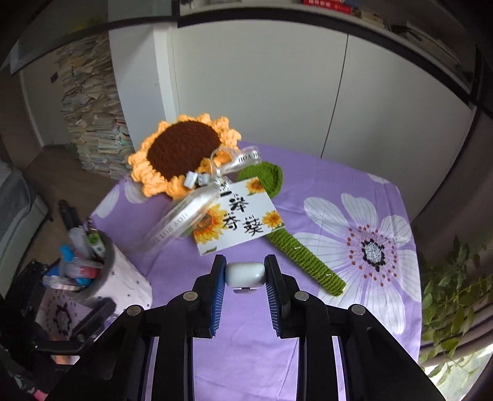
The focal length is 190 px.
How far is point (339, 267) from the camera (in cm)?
22.3
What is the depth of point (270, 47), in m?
0.36
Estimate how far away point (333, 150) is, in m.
0.55
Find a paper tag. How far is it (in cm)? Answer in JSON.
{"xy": [245, 215], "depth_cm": 23.7}
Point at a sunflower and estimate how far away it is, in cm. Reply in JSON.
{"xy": [180, 146], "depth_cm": 26.8}
